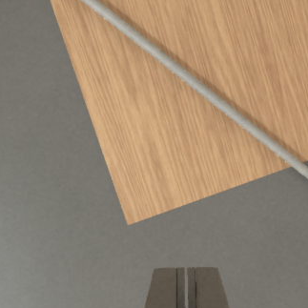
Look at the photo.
how far away is the spot at (279, 79) from the camera in this shot
Give it in mm. Answer in JSON.
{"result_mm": 363}
Need depth of the spot at (249, 87) from the camera. Give it in mm. Answer in JSON.
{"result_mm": 360}
Need depth of the spot at (66, 175) from the camera. Give it in mm. Answer in JSON.
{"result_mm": 347}
Camera distance of the spot at (185, 84) (mm)? Answer in JSON.
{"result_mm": 354}
Is the spot at (260, 172) in excess of 200 mm from the lens? Answer in JSON.
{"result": true}
